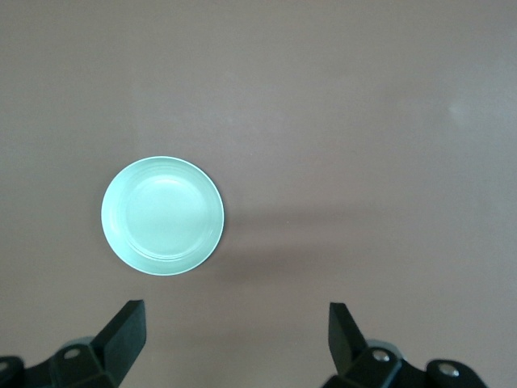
So is the glossy mint green plate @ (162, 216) left of the fingers, or right of them? Reply in plain English.
Left, I think.
Checking: how far is the glossy mint green plate from my camera right now (cm)? Reply in plain English.
Roughly 53.1 centimetres from the viewpoint.
